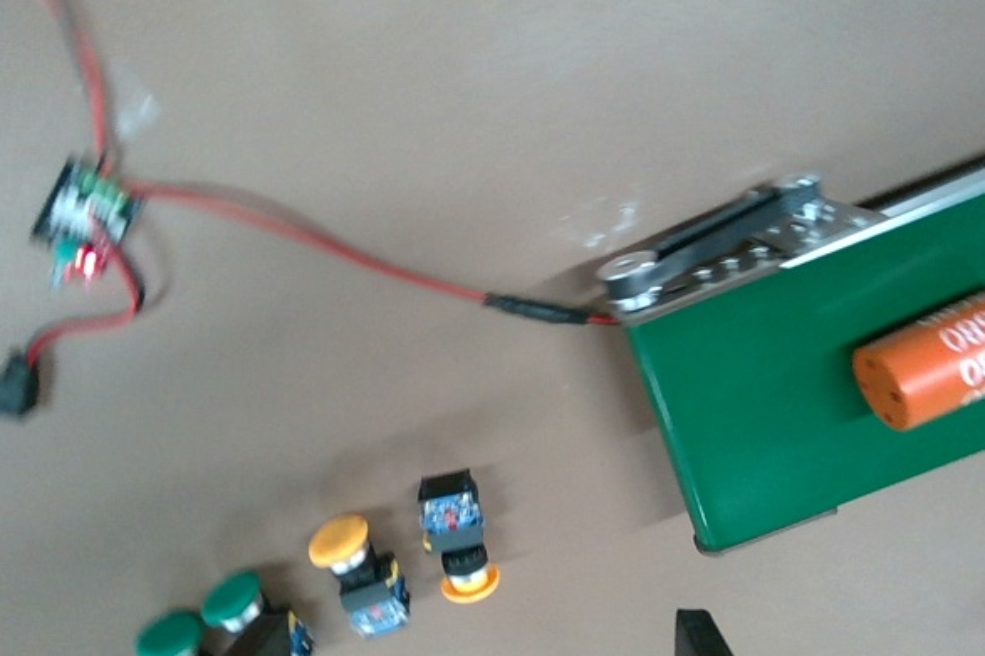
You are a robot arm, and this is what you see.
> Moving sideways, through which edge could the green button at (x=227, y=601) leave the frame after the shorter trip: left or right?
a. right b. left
b.
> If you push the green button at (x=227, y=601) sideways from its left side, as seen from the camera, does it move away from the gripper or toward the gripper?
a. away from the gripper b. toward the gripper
b.
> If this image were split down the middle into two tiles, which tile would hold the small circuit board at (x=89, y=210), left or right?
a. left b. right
a.
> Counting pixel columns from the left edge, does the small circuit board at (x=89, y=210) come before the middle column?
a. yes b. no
a.
